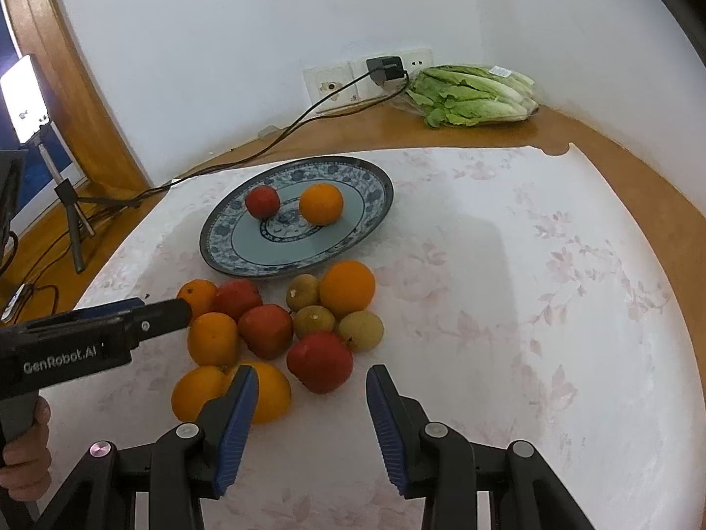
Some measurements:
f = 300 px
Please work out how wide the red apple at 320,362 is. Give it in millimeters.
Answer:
30 mm
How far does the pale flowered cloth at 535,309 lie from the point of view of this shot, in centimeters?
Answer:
15.0 cm
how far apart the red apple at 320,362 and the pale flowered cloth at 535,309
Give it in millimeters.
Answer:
135 mm
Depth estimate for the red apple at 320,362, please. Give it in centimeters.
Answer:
14.4 cm
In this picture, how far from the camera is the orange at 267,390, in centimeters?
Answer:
14.5 cm
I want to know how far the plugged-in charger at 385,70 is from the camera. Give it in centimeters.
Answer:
38.6 cm
